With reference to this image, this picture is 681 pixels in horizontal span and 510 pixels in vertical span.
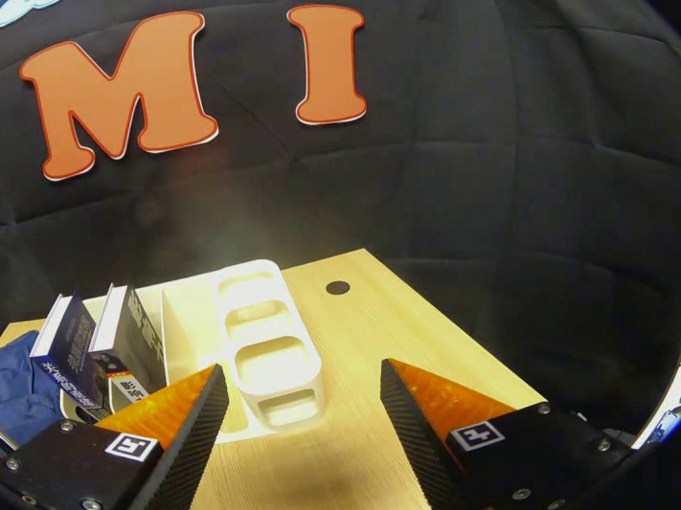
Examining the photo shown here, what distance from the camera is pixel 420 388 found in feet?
0.383

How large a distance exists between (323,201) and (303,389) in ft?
1.572

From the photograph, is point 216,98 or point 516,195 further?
point 516,195

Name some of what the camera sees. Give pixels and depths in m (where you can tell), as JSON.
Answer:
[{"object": "bookshelf", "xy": [265, 352], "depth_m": 0.341}, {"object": "schoolbag", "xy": [7, 390]}]

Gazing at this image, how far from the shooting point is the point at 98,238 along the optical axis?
50.0cm

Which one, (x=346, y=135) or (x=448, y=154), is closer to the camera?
(x=346, y=135)

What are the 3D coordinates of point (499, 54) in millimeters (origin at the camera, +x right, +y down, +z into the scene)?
(404, -511, 502)

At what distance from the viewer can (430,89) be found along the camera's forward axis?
619 mm

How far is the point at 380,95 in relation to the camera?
0.582m

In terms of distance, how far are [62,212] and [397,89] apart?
0.782 m

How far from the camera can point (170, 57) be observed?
35.7 cm

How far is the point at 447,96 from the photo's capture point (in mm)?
641

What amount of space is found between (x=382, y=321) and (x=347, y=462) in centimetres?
31.4

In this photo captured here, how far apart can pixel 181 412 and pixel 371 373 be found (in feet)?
1.346

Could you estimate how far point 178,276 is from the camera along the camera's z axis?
647 millimetres

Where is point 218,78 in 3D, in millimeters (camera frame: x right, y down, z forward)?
(-200, -349, 425)

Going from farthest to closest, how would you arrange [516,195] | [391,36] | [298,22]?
1. [516,195]
2. [391,36]
3. [298,22]

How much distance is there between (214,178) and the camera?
54.3cm
